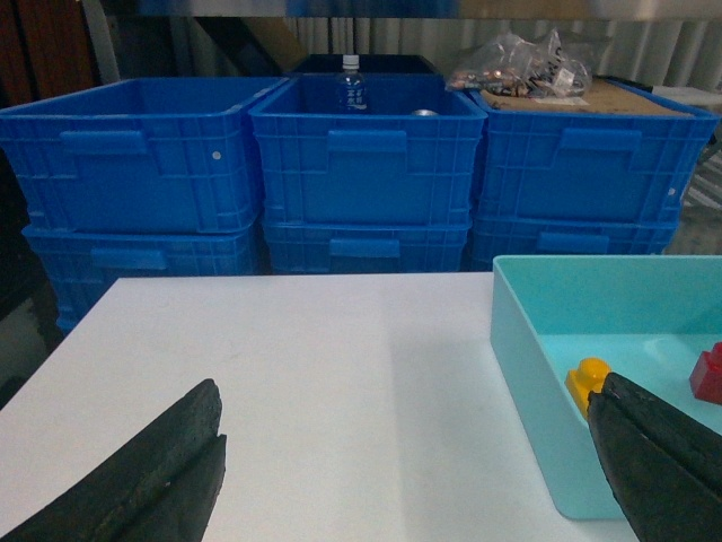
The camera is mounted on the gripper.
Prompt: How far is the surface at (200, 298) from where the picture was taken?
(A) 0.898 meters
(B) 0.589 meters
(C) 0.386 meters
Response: B

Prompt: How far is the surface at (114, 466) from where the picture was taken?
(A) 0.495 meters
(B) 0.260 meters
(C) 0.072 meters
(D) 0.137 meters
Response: C

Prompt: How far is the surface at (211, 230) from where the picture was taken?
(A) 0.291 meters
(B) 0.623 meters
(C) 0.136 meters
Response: B

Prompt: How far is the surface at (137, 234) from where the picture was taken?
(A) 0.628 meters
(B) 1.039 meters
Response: A

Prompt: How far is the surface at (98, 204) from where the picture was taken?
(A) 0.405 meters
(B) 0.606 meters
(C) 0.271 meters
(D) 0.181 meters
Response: B

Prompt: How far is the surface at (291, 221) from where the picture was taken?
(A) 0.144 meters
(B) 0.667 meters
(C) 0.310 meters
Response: B

